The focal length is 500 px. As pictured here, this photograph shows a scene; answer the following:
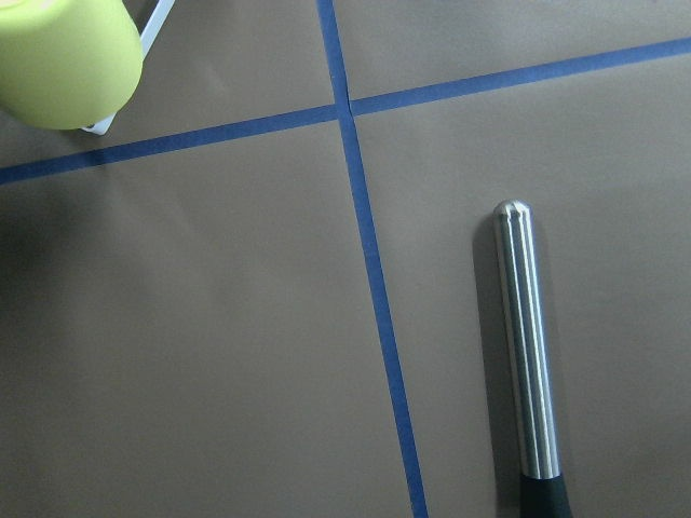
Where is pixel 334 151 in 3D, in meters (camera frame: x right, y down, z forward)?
(-0.008, -0.071, 0.321)

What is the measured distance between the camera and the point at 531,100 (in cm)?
32.0

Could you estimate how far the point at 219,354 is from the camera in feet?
1.08

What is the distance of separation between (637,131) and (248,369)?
295 mm

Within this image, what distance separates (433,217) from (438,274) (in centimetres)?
3.7

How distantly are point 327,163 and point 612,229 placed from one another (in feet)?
0.62

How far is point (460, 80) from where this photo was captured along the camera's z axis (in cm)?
31.9

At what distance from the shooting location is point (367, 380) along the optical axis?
331 millimetres

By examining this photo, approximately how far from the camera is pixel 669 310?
330 mm

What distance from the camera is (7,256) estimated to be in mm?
322

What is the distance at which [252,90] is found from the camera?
0.32 meters

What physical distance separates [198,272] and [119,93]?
12.6cm

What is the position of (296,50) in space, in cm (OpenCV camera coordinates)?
(-3.1, -13.4, 31.7)

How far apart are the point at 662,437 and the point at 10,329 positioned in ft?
1.43

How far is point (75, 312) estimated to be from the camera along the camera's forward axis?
12.81 inches

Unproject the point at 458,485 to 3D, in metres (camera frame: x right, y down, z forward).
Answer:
(0.075, 0.150, 0.336)

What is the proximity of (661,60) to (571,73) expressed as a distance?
0.06 m

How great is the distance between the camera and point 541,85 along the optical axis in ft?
1.05
